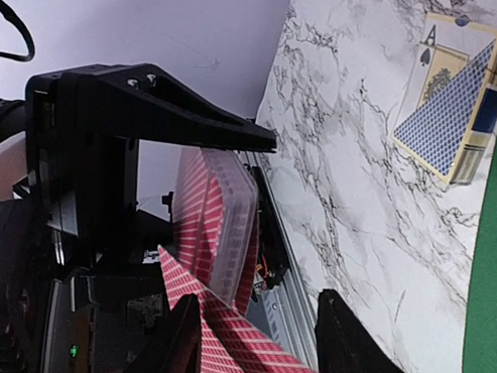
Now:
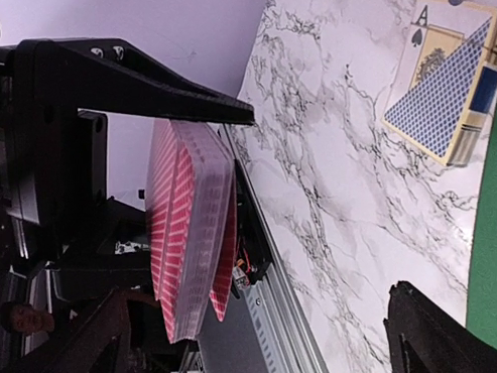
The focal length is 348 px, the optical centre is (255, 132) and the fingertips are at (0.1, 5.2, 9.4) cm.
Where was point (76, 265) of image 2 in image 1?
[110, 273]
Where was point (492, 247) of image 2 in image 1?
[491, 264]
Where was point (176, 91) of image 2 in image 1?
[206, 121]
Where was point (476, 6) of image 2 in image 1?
[481, 27]
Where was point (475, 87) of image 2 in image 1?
[478, 108]
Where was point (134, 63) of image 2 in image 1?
[166, 90]
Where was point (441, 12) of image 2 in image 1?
[448, 32]
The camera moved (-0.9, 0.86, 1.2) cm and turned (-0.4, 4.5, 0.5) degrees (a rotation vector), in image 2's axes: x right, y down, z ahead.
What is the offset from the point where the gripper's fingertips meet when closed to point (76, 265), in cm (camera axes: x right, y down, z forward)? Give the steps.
Match in image 1: (110, 273)
Lens distortion: too large to triangulate
Depth: about 12.3 cm
Right of the camera: about -7.4 cm
Down from the camera: about 5.5 cm
Offset = (right, down, depth) - fingertips = (-7.4, 5.5, 12.3) - (0.1, 5.2, 9.4) = (-7.5, 0.3, 2.9) cm
Between the fingers? no
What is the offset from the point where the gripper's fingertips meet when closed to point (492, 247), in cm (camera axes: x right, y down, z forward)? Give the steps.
Match in image 1: (491, 264)
Lens distortion: large, but it mostly cancels out here
With the camera's turn undone = (491, 264) rotated by (0.4, -4.5, -0.5) degrees = (454, 253)
Parallax in x = 454 - 492 = -38 px
Pixels from centre = 454 - 255 = 199 px
Depth = (focal length * move right - pixels from centre * move ahead) / parallax = (348 * (-0.9) - 199 * 1.2) / (-38) = (-313.2 - 238.8) / (-38) = -552 / (-38) = 14.5 cm
Right of the camera: about 12.3 cm
Down from the camera: about 6.0 cm
Offset = (right, down, depth) - fingertips = (12.3, 6.0, 14.5) - (0.1, 5.2, 9.4) = (12.2, 0.8, 5.1) cm
Between the fingers? no
